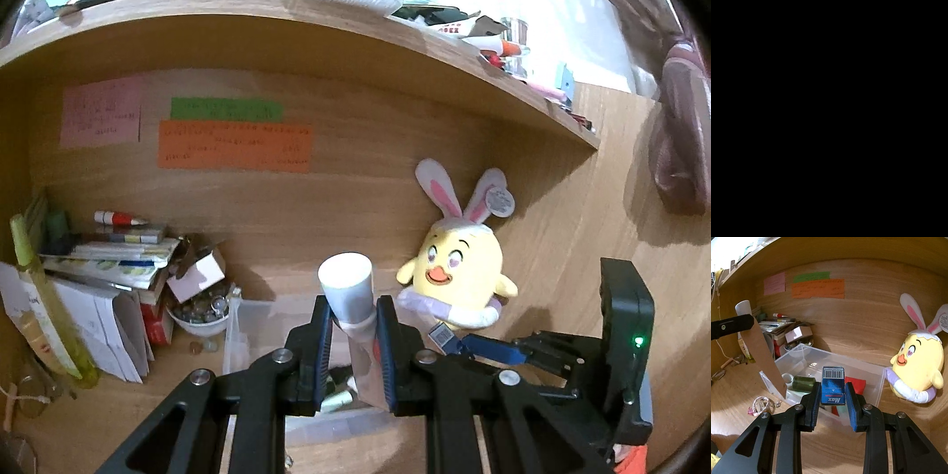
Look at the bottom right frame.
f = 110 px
* **range to the green roll at (x=803, y=384):** 257 millimeters.
* **estimated depth of the surface at (x=863, y=318):** 321 millimeters.
* **the small blue box at (x=833, y=385) depth (from camera):** 125 millimeters.
* **the plush chick at (x=918, y=364) camera range:** 179 millimeters.
* **the surface at (x=846, y=352) camera depth:** 404 millimeters.
